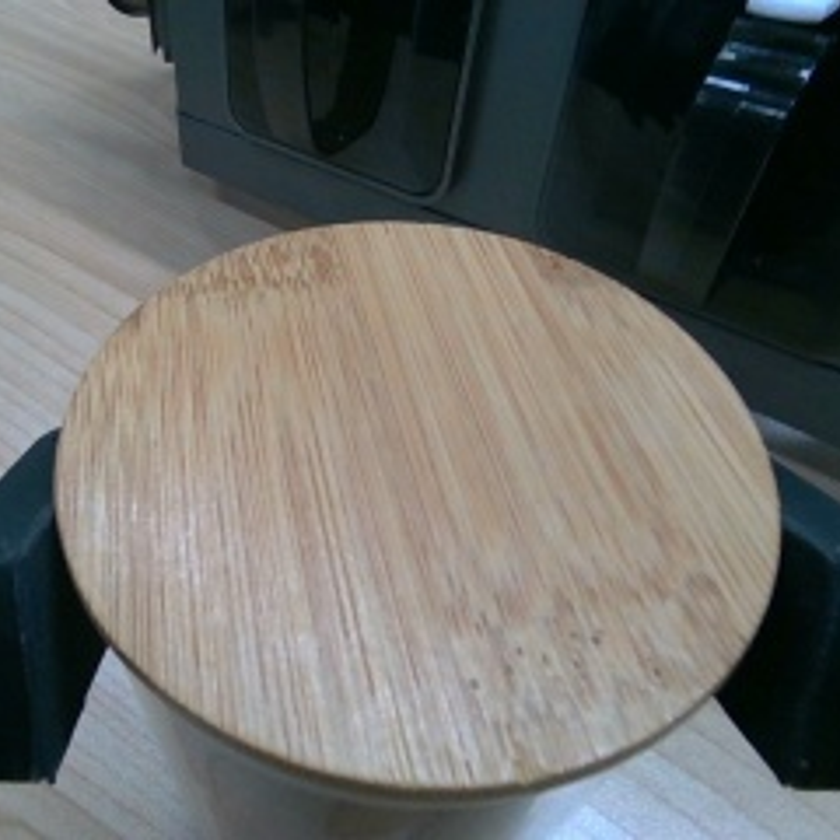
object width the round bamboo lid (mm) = 54
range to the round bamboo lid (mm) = 58
